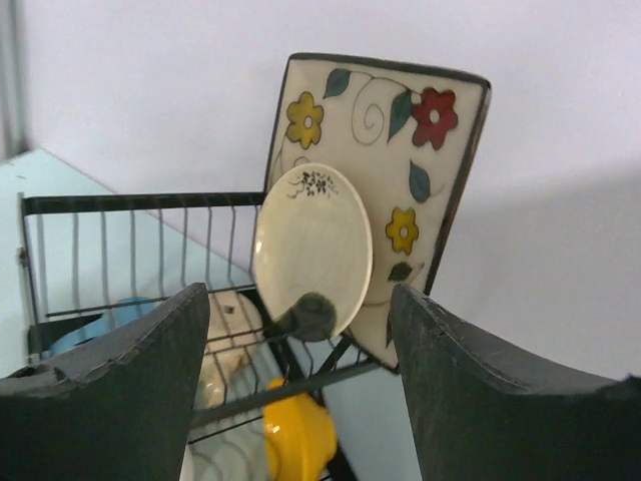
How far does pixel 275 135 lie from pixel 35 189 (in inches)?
17.89

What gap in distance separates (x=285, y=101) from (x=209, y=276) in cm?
33.9

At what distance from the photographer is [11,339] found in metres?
0.475

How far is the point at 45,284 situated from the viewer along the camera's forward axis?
0.537m

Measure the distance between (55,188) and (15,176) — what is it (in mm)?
60

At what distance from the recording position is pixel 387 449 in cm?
56.5

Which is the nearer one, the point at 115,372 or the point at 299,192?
the point at 115,372

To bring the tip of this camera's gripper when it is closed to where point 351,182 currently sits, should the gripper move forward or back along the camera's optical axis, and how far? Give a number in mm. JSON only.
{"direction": "forward", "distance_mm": 187}

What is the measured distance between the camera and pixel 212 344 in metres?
0.459

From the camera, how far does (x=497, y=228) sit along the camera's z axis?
51.2cm

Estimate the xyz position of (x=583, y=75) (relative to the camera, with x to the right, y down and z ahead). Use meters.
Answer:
(0.241, -0.152, 0.405)

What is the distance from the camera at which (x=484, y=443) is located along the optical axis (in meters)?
0.073

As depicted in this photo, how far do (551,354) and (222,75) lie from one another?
0.554 meters

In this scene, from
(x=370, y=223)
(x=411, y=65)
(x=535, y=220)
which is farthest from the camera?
(x=535, y=220)

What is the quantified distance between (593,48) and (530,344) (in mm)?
364

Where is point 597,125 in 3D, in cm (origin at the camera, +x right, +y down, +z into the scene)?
(26.5, -11.0, 42.3)

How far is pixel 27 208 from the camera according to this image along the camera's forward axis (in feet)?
1.031

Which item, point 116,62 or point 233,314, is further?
point 116,62

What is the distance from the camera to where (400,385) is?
64.7 cm

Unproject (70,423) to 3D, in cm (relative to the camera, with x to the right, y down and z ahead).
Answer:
(-3.6, 2.7, 6.1)

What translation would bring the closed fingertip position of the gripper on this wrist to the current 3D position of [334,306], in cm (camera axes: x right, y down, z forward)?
(1.8, 3.6, 20.5)

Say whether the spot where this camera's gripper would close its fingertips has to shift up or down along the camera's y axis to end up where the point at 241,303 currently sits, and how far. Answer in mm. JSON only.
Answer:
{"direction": "down", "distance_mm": 55}

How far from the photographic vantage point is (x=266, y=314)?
0.517 metres

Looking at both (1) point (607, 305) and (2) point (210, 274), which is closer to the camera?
(1) point (607, 305)

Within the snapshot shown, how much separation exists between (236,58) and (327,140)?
0.694 feet

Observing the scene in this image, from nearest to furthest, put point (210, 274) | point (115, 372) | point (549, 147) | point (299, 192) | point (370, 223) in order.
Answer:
1. point (115, 372)
2. point (370, 223)
3. point (299, 192)
4. point (549, 147)
5. point (210, 274)

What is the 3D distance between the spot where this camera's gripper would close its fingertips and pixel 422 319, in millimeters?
52
